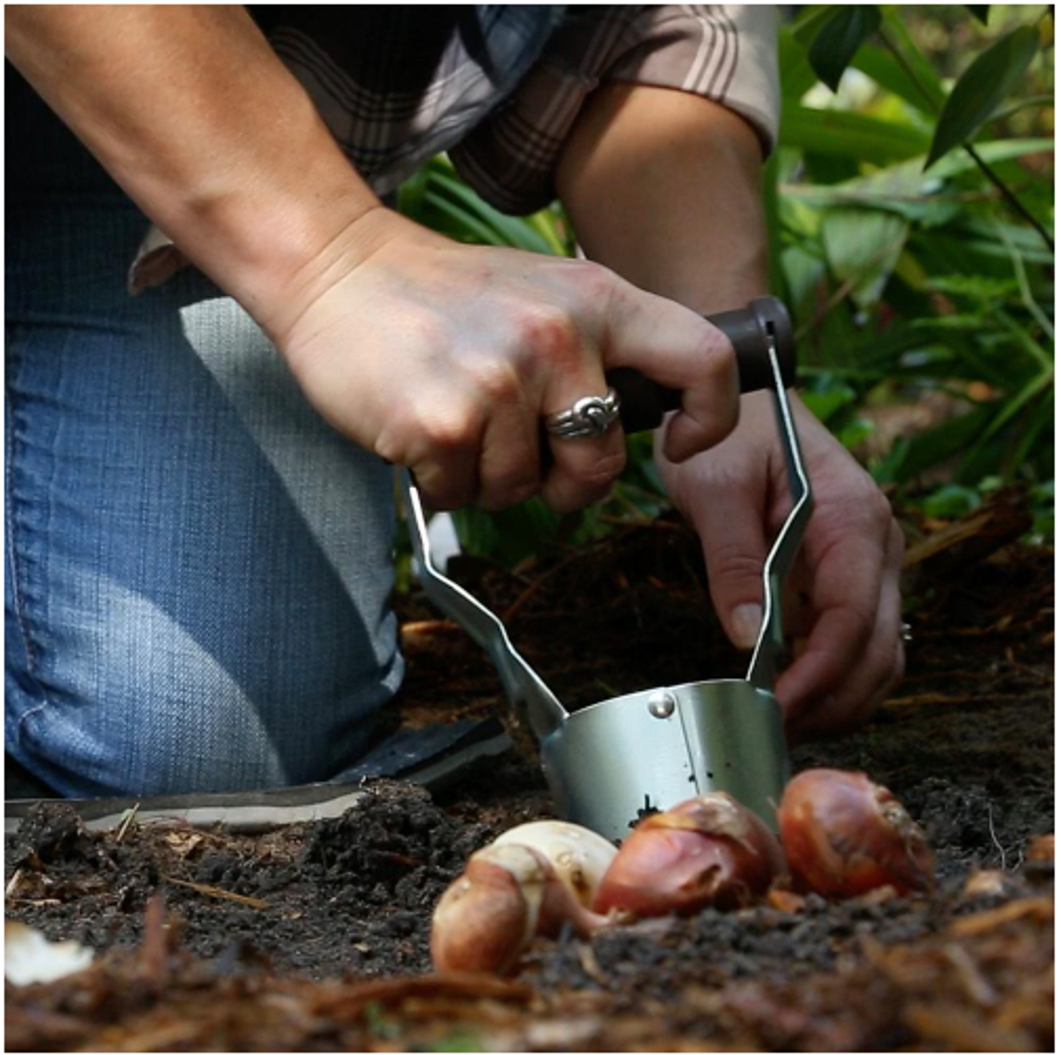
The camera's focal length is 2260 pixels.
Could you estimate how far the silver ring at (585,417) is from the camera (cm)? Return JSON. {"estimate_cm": 66.5}
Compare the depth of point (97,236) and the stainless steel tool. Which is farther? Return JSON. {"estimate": "point (97,236)"}
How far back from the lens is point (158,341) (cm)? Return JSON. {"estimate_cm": 84.4}
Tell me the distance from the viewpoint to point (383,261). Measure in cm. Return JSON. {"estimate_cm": 67.3}
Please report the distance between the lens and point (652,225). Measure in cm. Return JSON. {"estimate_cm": 85.5}
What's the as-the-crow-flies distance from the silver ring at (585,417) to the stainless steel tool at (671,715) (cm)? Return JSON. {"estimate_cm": 9.6}
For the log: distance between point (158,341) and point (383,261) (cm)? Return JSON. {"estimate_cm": 19.6}
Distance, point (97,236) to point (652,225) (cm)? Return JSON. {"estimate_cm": 21.0}
